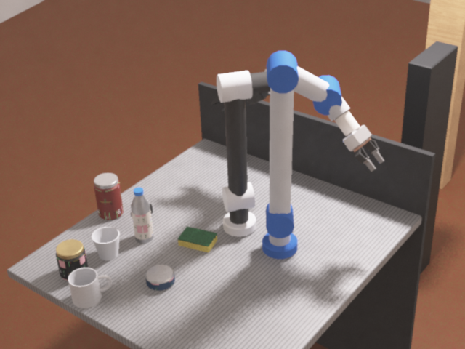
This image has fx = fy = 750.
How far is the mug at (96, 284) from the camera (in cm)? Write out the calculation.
Physical size ≈ 11.9 cm
Edge pixels: (71, 290), (111, 282)
Size in the image = sqrt((111 - 71)^2 + (290 - 282)^2) = 41 px
Depth = focal length * physical size / size in the image = 750 * 11.9 / 41 = 217.7 cm
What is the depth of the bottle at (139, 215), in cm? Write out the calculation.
Physical size ≈ 5.6 cm
Edge pixels: (132, 216), (150, 214)
Size in the image = sqrt((150 - 132)^2 + (216 - 214)^2) = 18 px
Depth = focal length * physical size / size in the image = 750 * 5.6 / 18 = 233.3 cm
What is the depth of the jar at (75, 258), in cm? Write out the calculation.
Physical size ≈ 8.3 cm
Edge pixels: (57, 262), (86, 256)
Size in the image = sqrt((86 - 57)^2 + (262 - 256)^2) = 30 px
Depth = focal length * physical size / size in the image = 750 * 8.3 / 30 = 207.5 cm
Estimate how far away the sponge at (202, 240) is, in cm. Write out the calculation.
Physical size ≈ 11.3 cm
Edge pixels: (180, 235), (215, 243)
Size in the image = sqrt((215 - 180)^2 + (243 - 235)^2) = 36 px
Depth = focal length * physical size / size in the image = 750 * 11.3 / 36 = 235.4 cm
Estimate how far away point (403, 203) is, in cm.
246.5
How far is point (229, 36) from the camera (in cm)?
580.3
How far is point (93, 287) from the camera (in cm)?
211.6
